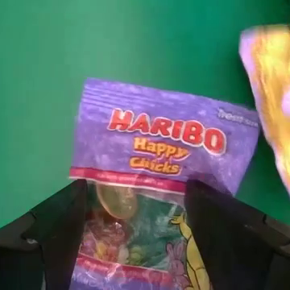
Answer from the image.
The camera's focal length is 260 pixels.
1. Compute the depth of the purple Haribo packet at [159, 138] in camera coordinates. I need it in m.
It's 0.108 m away.
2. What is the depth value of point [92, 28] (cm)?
Somewhere near 12.3 cm.
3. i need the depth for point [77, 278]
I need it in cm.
The depth is 10.3 cm.
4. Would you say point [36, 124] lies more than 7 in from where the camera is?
no
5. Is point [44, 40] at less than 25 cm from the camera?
yes
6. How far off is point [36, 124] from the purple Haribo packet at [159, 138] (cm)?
Approximately 5.6 cm.
